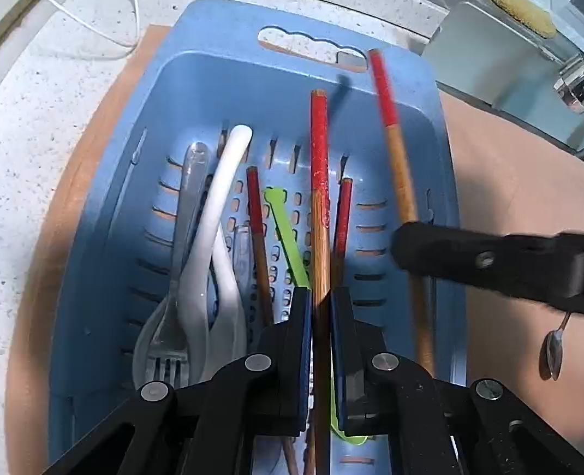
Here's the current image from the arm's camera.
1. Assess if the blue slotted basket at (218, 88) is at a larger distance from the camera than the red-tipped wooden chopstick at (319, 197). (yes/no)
Yes.
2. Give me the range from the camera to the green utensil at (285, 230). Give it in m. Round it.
Somewhere near 0.22 m.
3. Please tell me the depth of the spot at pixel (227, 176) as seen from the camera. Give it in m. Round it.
Its depth is about 0.20 m.
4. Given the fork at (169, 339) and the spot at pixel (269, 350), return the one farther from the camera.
The farther one is the fork at (169, 339).
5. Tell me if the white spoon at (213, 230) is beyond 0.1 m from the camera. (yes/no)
Yes.
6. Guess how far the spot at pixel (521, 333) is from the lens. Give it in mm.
It's roughly 228 mm from the lens.
